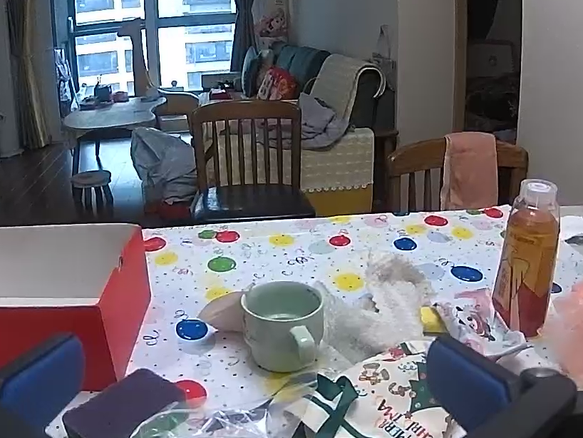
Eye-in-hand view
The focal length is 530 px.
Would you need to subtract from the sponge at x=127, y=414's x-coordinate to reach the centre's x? no
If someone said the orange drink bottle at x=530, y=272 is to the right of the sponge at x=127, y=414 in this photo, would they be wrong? no
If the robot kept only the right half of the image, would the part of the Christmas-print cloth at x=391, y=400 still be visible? yes
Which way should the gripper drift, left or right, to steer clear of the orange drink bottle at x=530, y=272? left
